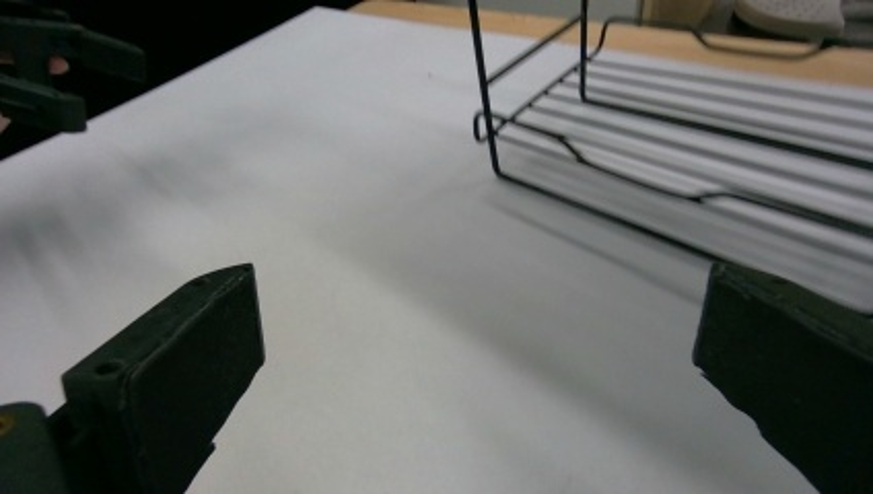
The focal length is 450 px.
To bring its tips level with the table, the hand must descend 0.099 m.
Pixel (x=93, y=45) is 0.109 m above the table.
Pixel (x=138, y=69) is 0.087 m above the table.
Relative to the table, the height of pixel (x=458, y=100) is 0.000 m.
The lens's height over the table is 0.184 m.
